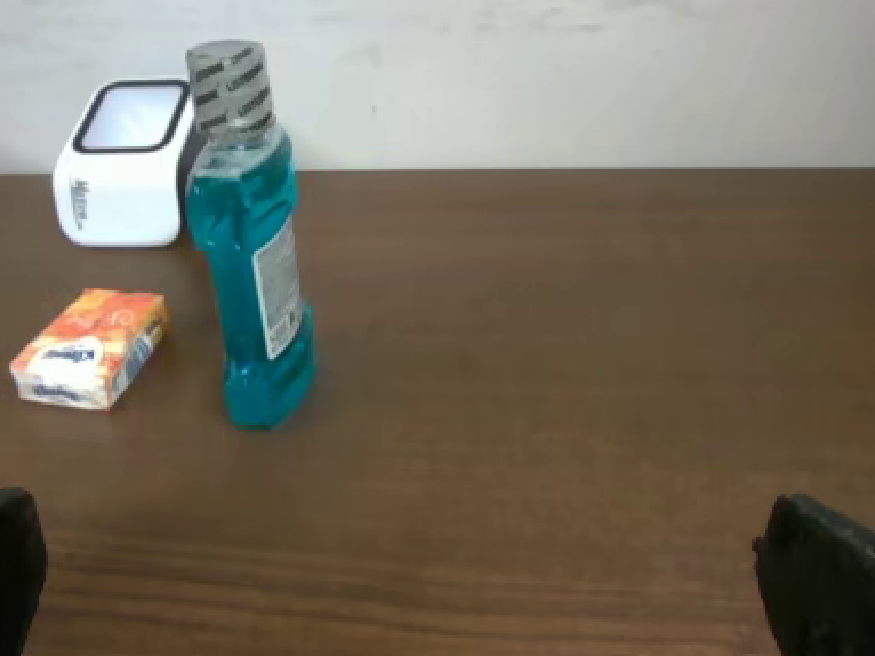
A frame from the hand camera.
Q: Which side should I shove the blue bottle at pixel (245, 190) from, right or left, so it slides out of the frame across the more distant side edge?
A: left
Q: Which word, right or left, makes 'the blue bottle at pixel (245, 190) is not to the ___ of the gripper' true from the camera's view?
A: right
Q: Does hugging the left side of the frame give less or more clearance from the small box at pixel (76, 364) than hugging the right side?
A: less
